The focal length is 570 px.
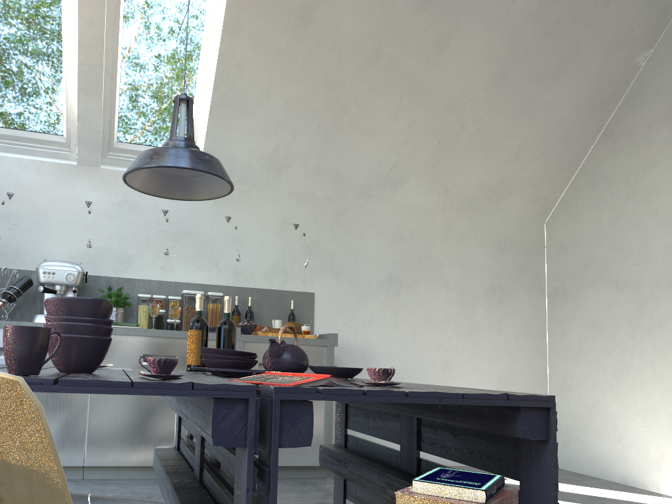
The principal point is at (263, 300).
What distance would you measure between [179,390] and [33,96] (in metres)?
3.89

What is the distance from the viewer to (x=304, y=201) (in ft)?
16.6

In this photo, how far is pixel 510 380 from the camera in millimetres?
5426

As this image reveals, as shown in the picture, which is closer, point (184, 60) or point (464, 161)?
point (184, 60)

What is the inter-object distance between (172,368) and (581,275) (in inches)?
193

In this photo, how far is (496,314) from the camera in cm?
546

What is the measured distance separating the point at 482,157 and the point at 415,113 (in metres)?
0.83

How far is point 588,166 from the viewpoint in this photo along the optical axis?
5211 millimetres

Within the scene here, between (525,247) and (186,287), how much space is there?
3.34 meters

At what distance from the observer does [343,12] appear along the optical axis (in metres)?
4.11

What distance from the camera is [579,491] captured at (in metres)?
4.28

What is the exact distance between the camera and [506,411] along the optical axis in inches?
60.6

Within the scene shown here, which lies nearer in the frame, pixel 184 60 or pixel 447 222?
pixel 184 60

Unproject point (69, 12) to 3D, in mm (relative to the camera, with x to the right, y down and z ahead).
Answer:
(-1336, -2009, 3992)

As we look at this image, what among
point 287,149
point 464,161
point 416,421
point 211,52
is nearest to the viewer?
point 416,421

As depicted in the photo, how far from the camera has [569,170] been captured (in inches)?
210

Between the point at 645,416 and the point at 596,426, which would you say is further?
the point at 596,426

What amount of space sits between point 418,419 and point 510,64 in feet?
11.9

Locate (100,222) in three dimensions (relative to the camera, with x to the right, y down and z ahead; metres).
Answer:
(-1.32, -0.63, 4.60)

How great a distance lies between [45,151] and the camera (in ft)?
15.0

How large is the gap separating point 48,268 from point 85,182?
2.91 ft

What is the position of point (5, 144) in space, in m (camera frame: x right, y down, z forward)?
(-2.03, -1.23, 4.51)

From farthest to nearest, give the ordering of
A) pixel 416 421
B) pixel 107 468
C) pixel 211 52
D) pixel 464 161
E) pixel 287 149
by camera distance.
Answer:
pixel 464 161, pixel 287 149, pixel 211 52, pixel 107 468, pixel 416 421
